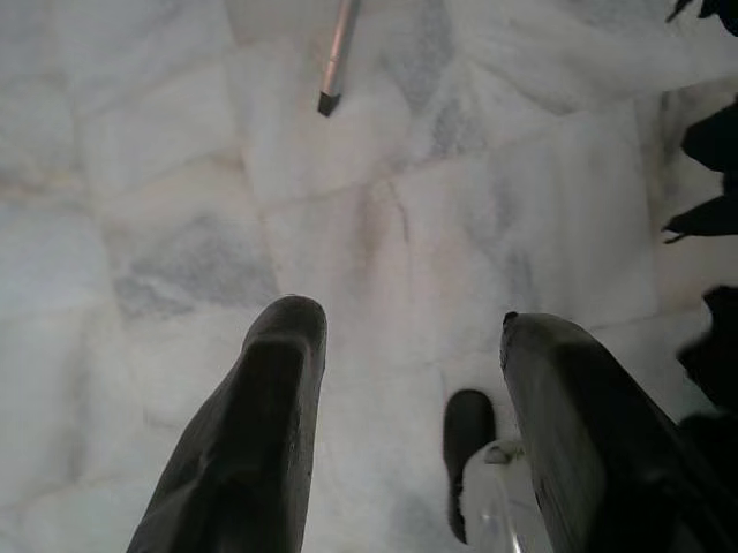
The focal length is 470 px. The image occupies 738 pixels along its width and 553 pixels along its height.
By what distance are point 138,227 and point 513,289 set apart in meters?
0.58

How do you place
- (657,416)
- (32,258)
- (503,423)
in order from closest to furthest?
(657,416) < (503,423) < (32,258)

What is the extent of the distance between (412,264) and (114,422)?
502 mm

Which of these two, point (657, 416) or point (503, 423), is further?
point (503, 423)

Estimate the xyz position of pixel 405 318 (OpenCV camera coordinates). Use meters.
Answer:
(0.048, 0.059, 0.668)

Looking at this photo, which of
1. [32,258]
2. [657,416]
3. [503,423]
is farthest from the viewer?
[32,258]

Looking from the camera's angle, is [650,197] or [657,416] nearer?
[657,416]

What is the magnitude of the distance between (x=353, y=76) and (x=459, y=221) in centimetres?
28.0

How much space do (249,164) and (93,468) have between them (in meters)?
0.51

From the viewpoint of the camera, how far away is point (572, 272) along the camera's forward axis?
2.149ft

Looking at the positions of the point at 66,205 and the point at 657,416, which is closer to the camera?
the point at 657,416

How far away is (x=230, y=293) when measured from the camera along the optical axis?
2.307ft

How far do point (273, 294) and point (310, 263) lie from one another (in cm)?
7.1

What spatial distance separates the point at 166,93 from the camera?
30.69 inches

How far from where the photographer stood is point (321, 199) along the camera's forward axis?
0.70 m

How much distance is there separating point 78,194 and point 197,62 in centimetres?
29.2

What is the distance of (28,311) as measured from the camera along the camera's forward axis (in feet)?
2.44

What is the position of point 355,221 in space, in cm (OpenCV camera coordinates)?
(-2.3, -8.2, 69.4)

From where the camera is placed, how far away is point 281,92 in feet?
2.40

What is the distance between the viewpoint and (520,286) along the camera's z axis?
65.9 centimetres

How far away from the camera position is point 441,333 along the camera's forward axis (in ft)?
2.17

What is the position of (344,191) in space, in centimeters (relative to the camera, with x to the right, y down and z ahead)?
(-4.0, -12.7, 70.1)

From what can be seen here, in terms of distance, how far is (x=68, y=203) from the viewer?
76.7cm
